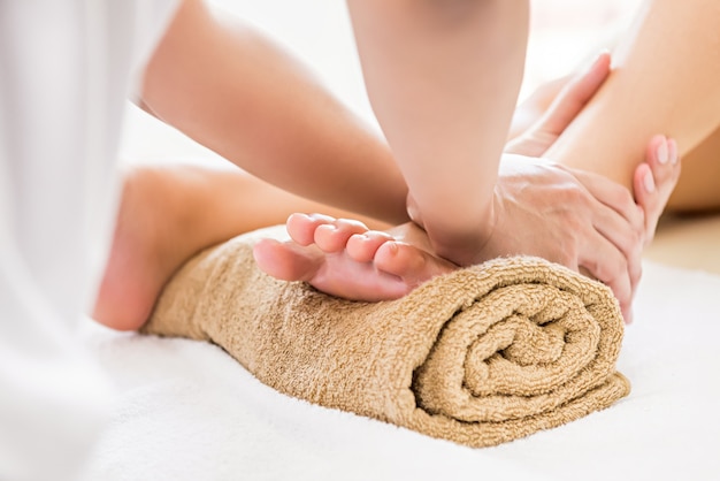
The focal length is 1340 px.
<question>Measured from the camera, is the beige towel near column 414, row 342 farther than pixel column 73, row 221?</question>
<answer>Yes</answer>
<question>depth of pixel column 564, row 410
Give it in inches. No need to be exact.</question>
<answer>About 30 inches from the camera.</answer>
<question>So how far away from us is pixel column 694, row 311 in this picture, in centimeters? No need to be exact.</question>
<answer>Pixel column 694, row 311 sits about 91 centimeters away.</answer>
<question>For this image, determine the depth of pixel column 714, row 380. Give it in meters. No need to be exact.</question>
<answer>Pixel column 714, row 380 sits about 0.79 meters away.</answer>
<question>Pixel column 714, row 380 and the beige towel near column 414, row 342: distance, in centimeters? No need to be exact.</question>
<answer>About 19 centimeters.</answer>
